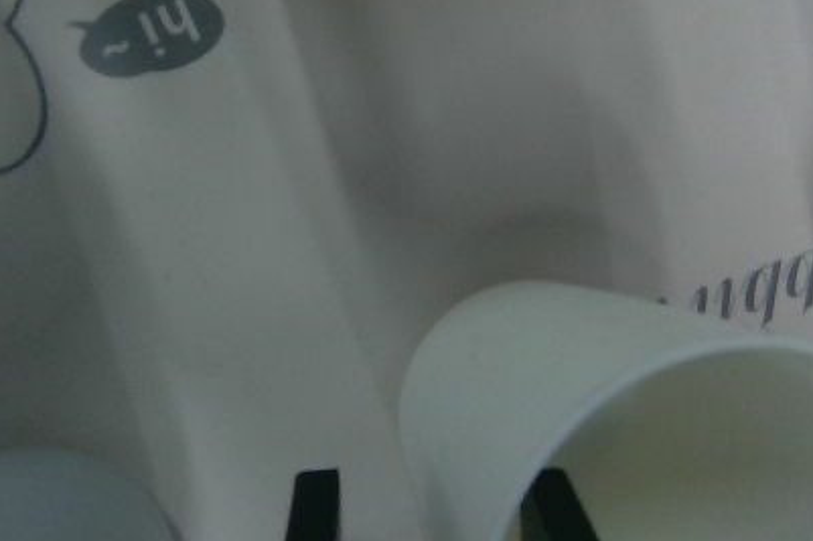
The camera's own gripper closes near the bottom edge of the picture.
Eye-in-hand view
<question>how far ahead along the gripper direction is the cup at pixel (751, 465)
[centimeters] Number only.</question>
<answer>1.3</answer>
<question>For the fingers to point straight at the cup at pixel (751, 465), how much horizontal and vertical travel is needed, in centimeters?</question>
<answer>right by 5.9, then up by 0.6</answer>
